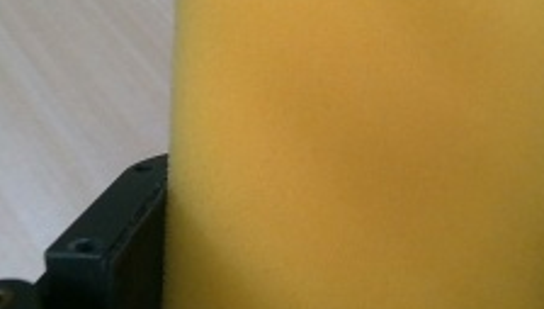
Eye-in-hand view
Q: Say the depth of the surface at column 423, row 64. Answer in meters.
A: The surface at column 423, row 64 sits about 0.078m away.
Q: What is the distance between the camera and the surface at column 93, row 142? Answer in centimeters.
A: 23.3cm, roughly.
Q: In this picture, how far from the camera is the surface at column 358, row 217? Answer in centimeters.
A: I'd say 7.7cm.
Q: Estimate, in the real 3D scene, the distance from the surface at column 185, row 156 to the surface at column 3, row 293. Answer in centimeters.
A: About 2.9cm apart.
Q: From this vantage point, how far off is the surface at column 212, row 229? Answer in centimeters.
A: 7.9cm from the camera.
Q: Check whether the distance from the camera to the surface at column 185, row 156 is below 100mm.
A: yes
